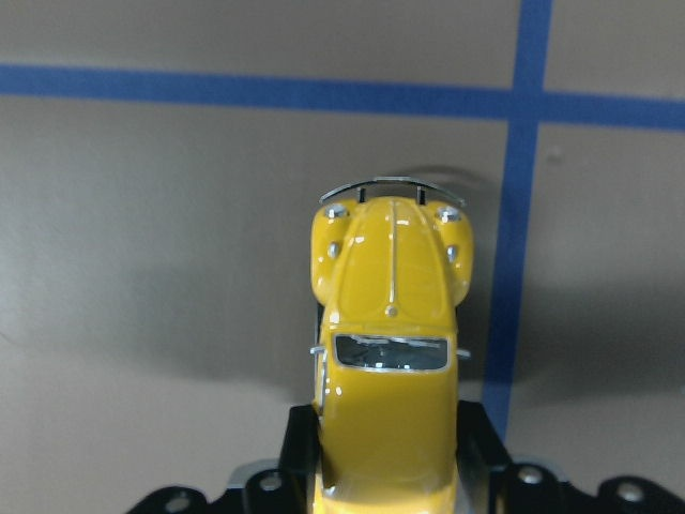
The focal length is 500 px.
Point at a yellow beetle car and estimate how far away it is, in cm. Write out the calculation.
Position in the image: (391, 256)
Edge pixels: (317, 345), (456, 345)
Size in pixels = 456 - 317 = 139 px
True size ~ 3.8 cm
Depth = focal length * true size / size in pixels = 500 * 3.8 / 139 = 13.7 cm
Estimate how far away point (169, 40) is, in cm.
16.3
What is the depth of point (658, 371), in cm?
17.4
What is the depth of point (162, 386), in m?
0.181
